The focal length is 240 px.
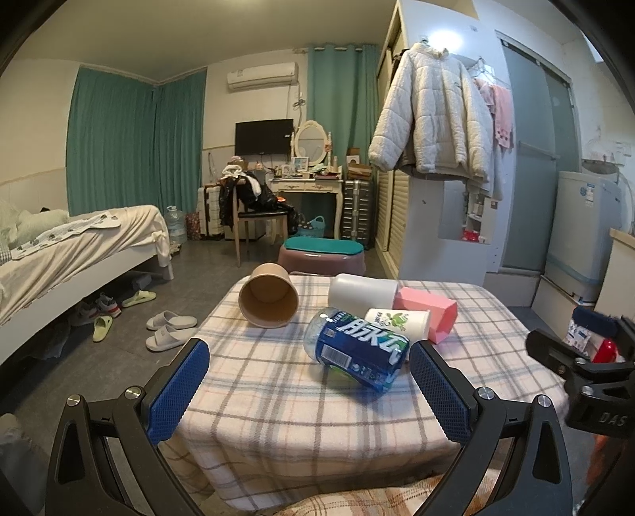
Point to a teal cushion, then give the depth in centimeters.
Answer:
[324, 246], 94.1 centimeters

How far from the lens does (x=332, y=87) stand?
2.262 meters

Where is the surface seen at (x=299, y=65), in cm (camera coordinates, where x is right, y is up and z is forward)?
(-10.8, 253.3, 220.0)

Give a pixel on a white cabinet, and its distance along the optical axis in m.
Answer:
(445, 230), 1.320 m

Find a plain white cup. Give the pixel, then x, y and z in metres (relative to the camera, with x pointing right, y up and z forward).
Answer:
(363, 293), at (0.081, -0.032, 0.355)

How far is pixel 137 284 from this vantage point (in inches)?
58.78

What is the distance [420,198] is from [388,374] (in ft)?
3.958

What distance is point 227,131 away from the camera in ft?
8.710

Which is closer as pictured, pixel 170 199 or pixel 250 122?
pixel 250 122

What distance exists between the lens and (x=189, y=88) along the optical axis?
97.53 inches

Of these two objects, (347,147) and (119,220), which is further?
(347,147)

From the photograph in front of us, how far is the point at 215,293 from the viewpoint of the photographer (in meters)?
1.549

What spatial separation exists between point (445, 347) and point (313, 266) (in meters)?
0.603

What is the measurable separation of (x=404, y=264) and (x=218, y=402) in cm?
130.2

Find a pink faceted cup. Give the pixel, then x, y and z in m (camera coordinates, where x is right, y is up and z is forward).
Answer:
(441,309), at (0.185, -0.052, 0.302)

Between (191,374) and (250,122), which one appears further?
(250,122)

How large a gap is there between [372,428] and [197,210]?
3.292 meters

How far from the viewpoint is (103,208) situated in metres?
2.177

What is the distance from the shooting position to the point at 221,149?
2760 mm

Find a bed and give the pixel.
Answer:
(72, 250)

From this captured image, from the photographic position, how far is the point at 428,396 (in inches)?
3.29

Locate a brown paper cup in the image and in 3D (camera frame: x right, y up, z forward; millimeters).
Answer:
(269, 296), at (-69, -43, 425)

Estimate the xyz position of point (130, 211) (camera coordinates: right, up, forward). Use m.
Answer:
(-1.203, 0.409, 1.295)
